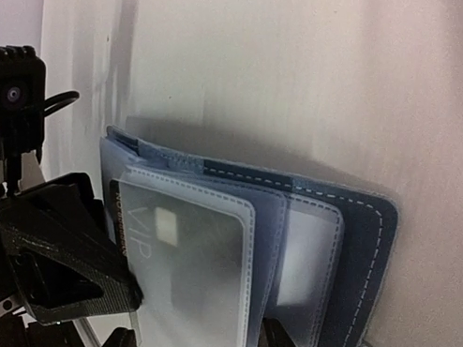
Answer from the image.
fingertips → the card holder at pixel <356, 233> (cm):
6.0
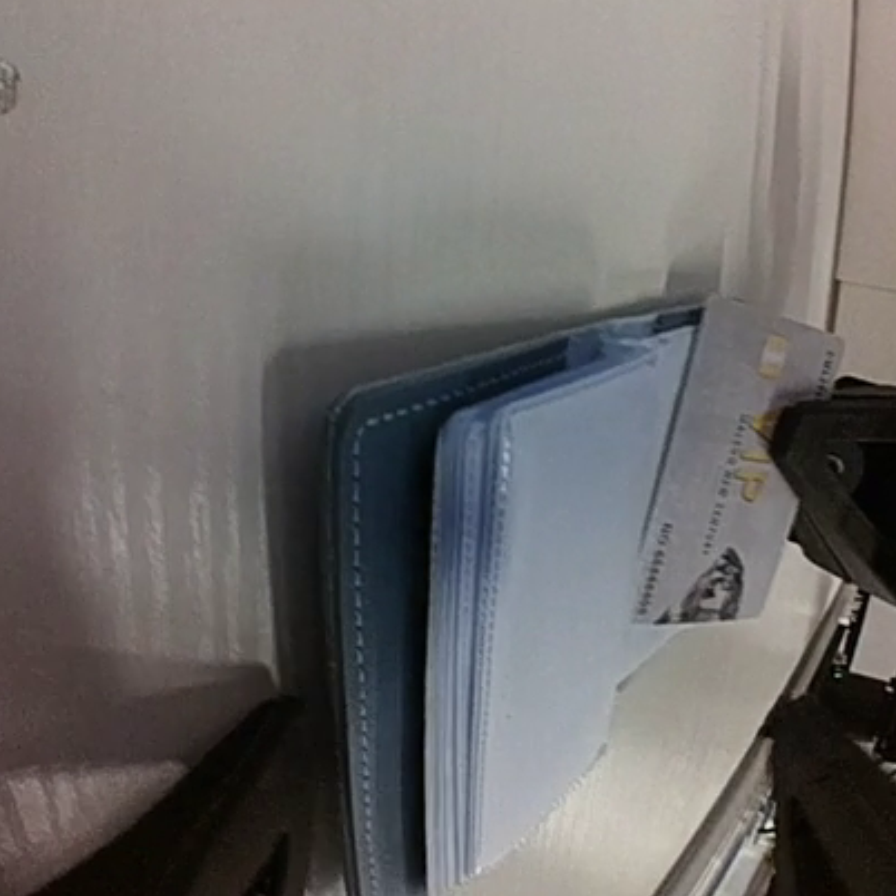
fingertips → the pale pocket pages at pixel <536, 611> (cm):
2.9
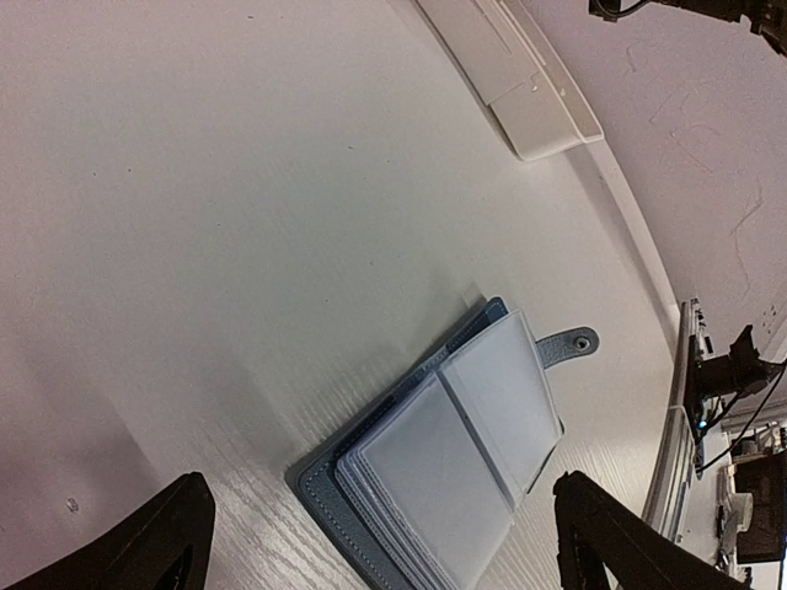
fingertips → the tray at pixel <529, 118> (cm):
31.5
